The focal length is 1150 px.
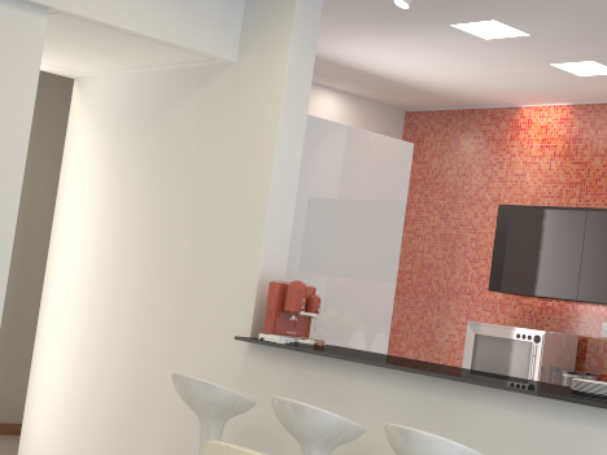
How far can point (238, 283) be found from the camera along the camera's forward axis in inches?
251

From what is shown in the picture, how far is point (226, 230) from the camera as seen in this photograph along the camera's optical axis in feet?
21.4

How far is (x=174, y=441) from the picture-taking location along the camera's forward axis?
21.7 feet

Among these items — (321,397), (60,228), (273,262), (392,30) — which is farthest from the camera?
(60,228)

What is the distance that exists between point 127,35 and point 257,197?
3.74 feet

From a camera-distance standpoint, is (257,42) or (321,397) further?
(257,42)

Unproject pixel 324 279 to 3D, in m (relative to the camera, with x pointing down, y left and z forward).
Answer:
(0.31, -0.13, 6.81)

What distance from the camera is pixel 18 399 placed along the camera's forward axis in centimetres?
977

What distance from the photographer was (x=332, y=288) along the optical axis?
270 inches

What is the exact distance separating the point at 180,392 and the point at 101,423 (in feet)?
5.52

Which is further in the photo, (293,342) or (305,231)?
(305,231)

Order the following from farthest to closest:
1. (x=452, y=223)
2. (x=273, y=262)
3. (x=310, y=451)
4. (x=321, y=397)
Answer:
(x=452, y=223) → (x=273, y=262) → (x=321, y=397) → (x=310, y=451)

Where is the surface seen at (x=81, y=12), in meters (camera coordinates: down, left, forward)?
(-1.12, 1.15, 6.02)

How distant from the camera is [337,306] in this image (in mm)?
6883

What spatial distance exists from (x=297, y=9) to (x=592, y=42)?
1805mm

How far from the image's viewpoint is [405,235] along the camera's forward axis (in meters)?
9.80

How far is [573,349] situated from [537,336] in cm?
39

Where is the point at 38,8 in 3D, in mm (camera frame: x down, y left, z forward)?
(-1127, 1361, 5954)

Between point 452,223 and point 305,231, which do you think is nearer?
point 305,231

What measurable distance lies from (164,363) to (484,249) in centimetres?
330

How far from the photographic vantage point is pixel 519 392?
4705mm

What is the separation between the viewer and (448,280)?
30.7 ft

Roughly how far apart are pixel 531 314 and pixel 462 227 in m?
1.02
